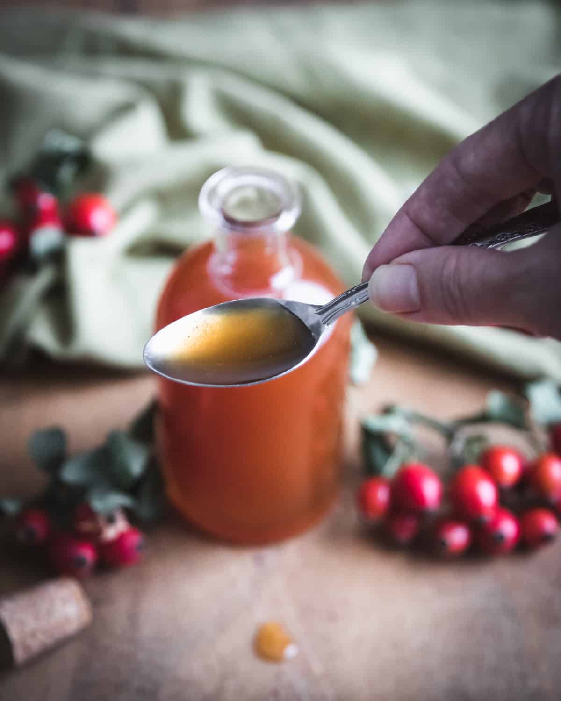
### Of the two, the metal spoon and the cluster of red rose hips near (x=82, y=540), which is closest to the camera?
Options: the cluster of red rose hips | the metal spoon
the metal spoon

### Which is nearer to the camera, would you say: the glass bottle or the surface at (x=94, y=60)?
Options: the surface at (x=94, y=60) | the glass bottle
the glass bottle

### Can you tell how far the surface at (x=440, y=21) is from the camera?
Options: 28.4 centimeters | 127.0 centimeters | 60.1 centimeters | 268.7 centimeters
60.1 centimeters

